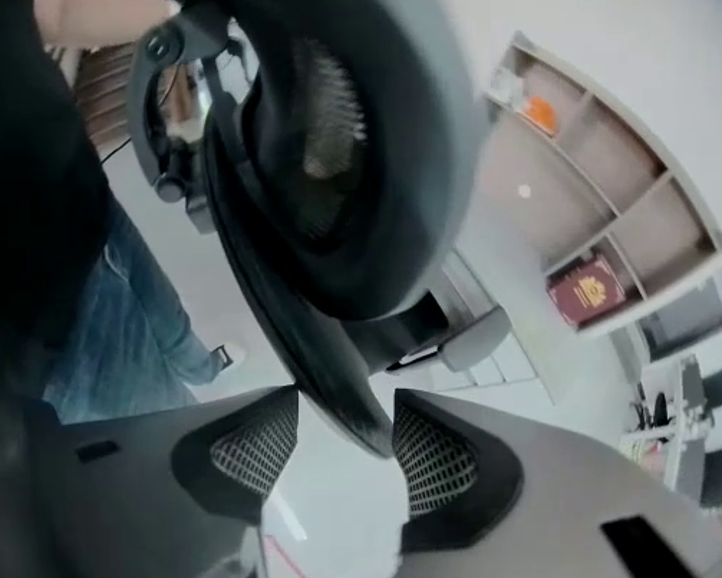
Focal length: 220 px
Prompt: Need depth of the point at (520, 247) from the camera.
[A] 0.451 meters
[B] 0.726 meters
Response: B

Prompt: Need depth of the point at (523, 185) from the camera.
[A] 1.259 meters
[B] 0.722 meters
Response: B

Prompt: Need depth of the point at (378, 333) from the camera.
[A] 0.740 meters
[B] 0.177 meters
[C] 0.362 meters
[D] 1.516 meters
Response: A

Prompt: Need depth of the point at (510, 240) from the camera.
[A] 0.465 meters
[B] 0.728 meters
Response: B

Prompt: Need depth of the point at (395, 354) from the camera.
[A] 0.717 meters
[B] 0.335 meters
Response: A

